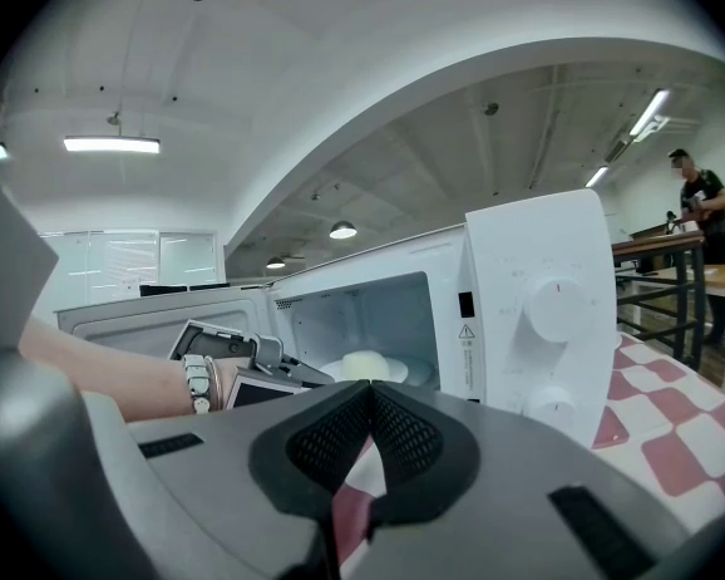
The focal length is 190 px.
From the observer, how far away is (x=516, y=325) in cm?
10.0

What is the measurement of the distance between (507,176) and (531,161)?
2.144 feet

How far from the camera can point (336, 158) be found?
105.06 inches

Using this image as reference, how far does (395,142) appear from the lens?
8.094 ft

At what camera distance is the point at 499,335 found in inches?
4.20

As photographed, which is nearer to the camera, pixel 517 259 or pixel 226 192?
pixel 517 259

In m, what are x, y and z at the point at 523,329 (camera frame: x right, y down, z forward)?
(0.104, 0.026, 0.096)

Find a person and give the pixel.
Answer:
[698,198]

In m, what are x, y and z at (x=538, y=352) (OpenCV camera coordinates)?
(0.114, 0.041, 0.090)

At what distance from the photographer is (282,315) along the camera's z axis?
1.102 ft

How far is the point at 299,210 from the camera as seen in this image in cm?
387.8

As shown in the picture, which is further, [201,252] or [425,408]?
[201,252]

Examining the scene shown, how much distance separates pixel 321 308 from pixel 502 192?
18.329ft

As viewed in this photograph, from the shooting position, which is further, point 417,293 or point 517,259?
point 417,293

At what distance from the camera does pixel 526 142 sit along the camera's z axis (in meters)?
2.09

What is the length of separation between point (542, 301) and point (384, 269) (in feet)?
0.46

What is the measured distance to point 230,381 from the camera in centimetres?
12.9

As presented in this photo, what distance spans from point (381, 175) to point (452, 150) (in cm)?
136.4
